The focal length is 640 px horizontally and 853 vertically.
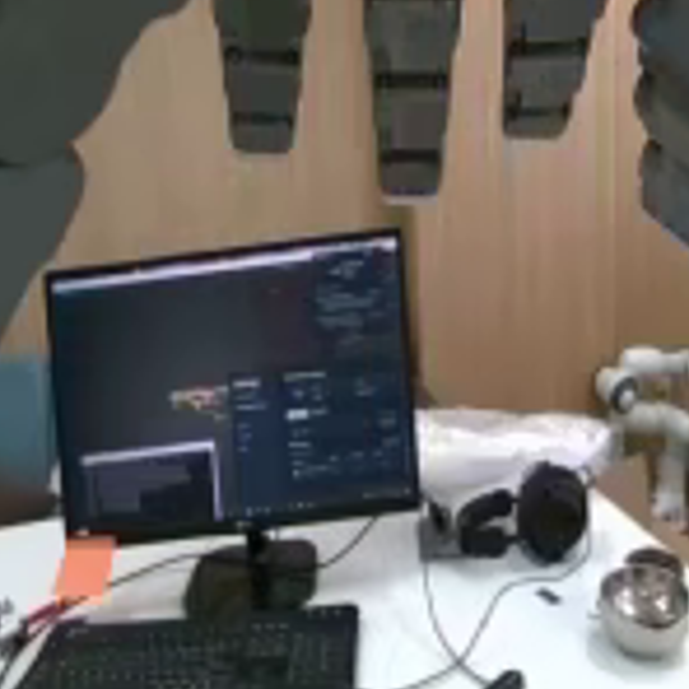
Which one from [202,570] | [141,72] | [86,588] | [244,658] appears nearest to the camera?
[244,658]

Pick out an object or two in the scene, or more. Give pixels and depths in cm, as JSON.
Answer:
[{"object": "keyboard", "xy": [193, 663], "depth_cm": 81.2}, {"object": "monitor", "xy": [235, 398], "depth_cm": 95.8}, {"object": "shiny round pot", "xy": [644, 602], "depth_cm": 76.5}, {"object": "desk", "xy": [537, 677], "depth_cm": 74.4}]

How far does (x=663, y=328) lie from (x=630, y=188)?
500 mm

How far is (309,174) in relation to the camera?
102.97 inches

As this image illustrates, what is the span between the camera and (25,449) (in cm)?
252.5

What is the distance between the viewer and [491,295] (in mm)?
2603

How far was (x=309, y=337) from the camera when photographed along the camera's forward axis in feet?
3.145

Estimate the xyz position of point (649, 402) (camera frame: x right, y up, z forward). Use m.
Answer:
(1.278, -0.183, 2.612)

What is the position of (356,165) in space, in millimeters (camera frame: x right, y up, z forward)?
(49, 552, 2632)

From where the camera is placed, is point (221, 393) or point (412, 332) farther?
point (412, 332)

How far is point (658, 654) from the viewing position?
0.743m

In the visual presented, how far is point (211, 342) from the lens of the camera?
958 millimetres

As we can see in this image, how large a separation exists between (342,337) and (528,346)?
1859 millimetres

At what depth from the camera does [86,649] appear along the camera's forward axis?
2.835 ft

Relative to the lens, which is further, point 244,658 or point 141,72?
point 141,72

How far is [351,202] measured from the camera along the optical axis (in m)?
2.643

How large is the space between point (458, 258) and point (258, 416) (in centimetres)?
175.1

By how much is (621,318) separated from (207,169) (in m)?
1.821
